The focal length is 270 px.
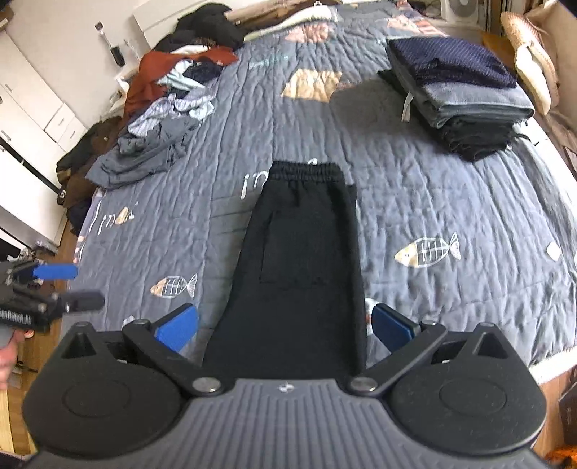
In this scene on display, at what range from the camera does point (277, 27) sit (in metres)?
1.064

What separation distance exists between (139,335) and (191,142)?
0.851 meters

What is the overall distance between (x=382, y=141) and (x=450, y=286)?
0.381 meters

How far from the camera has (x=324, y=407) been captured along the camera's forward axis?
0.050 m

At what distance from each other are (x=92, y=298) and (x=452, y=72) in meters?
0.709

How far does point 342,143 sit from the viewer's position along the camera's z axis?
2.076 ft

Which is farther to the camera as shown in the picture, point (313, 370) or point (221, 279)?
point (221, 279)

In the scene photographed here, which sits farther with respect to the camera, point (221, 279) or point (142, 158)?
point (142, 158)

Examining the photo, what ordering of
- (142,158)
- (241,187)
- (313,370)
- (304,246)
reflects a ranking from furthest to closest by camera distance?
(142,158) → (241,187) → (304,246) → (313,370)

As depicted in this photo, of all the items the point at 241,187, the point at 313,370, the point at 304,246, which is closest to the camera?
the point at 313,370

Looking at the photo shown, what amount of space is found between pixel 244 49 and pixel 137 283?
1.166 m

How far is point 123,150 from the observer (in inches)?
32.25

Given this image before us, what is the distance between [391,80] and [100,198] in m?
1.101

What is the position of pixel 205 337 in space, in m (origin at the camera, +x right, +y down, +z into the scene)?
(-0.166, 0.194, 0.503)

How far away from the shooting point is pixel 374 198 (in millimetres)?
540

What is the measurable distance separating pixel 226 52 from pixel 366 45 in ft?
2.163

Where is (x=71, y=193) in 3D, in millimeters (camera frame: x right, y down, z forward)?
(-1113, -254, 1044)

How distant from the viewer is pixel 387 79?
69.1 cm

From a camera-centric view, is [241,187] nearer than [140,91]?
Yes

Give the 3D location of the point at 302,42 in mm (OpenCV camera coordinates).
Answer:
(71, -902, 968)

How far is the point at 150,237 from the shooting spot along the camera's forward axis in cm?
66.4

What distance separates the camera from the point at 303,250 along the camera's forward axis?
494 mm

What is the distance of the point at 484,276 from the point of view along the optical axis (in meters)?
0.396
